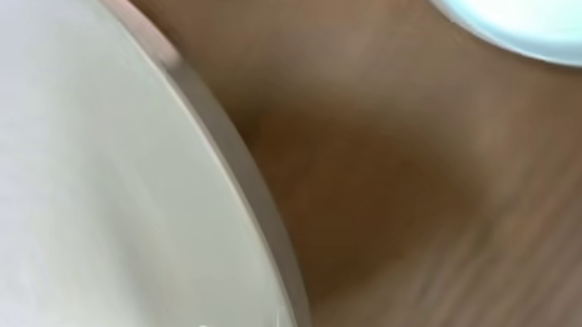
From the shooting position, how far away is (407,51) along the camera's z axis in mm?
244

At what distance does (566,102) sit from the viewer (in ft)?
0.729

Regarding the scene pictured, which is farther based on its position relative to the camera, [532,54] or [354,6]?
[354,6]

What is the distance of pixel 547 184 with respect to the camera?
0.226 meters

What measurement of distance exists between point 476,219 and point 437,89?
0.224ft

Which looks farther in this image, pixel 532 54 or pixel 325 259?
pixel 325 259

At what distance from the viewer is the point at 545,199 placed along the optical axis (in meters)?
0.227

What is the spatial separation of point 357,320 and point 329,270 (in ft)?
0.104

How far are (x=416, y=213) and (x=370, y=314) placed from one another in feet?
0.201

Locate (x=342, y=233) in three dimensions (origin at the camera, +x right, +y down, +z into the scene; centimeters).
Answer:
(2.8, 3.8, 26.0)

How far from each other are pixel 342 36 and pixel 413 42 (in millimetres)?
37

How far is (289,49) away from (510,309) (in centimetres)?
17.8

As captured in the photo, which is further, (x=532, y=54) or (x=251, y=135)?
(x=251, y=135)

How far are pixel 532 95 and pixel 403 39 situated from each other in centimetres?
6.8

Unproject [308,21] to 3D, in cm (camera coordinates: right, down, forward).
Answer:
(1.0, -7.5, 26.0)

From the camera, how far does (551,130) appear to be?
225mm

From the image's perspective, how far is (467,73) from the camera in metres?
0.236

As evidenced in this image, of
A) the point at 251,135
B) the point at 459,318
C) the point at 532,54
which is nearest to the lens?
the point at 532,54

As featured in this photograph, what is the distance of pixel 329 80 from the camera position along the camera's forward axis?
0.258 metres

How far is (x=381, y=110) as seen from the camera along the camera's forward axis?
25.0cm

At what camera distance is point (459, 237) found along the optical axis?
0.789 feet

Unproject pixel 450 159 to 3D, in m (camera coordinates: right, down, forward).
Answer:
(0.081, -0.002, 0.240)

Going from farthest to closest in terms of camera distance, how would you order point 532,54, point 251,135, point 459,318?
1. point 251,135
2. point 459,318
3. point 532,54
